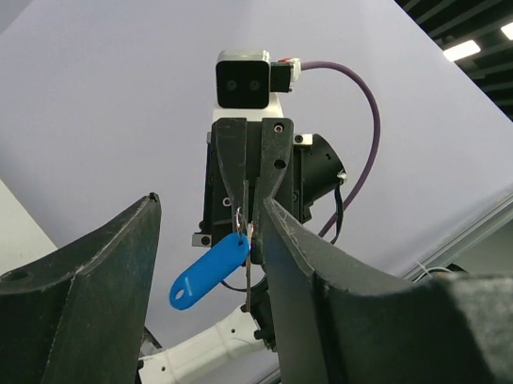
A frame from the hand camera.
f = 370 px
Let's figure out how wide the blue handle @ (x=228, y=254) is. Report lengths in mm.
The real-world width of the blue handle @ (x=228, y=254) is close to 15 millimetres.
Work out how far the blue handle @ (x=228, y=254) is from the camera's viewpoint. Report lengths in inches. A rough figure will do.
The estimated depth of the blue handle @ (x=228, y=254) from the camera is 7 inches.
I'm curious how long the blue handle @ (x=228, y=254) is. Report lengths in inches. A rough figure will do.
Judging from the image, the blue handle @ (x=228, y=254) is about 2 inches long.
